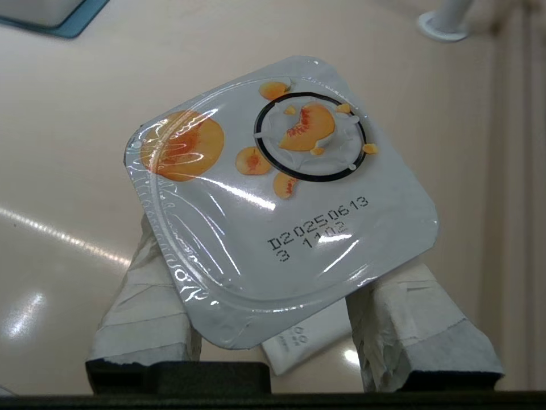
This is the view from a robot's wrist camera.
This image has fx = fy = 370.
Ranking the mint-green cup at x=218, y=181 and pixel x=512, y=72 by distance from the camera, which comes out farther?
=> I don't see the mint-green cup anywhere in the frame.
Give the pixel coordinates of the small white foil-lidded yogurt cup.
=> x=282, y=200
